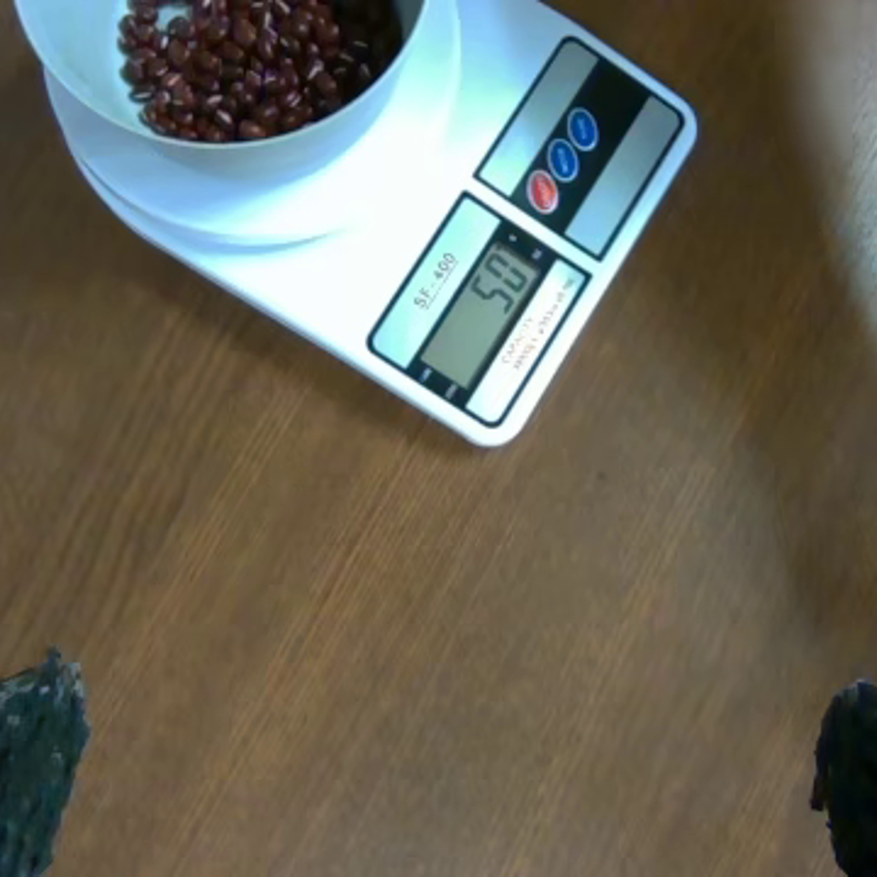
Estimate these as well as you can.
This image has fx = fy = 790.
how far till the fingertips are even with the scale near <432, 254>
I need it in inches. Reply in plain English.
The axial distance from the jaws to the scale near <432, 254> is 8.3 in.
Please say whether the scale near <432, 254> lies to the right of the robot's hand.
No.
